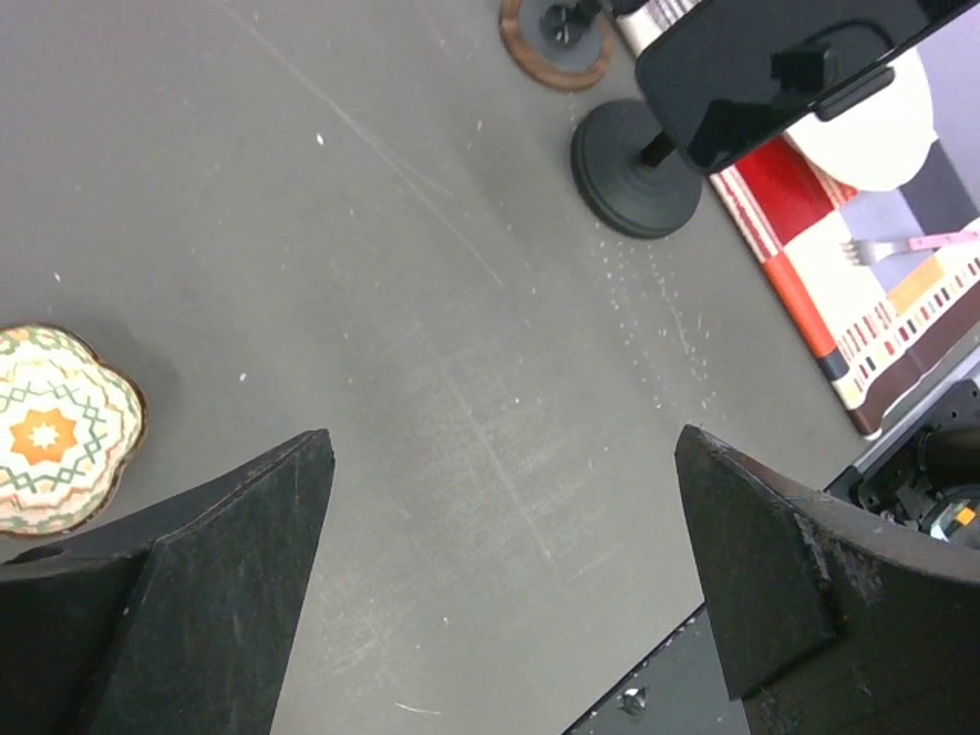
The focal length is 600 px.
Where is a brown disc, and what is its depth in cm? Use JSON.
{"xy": [542, 69], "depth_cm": 44.5}
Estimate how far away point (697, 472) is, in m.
0.132
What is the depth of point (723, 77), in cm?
30.0
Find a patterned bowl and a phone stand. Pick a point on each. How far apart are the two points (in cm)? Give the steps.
Patterned bowl: at (72, 417), depth ≈ 29.7 cm
Phone stand: at (634, 182), depth ≈ 44.4 cm
Difference across the image ≈ 35.4 cm
Depth difference = 44.4 − 29.7 = 14.7 cm
Total distance = √(difference across the image² + depth difference²) = √(35.4² + 14.7²) = 38.3 cm
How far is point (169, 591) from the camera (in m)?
0.079
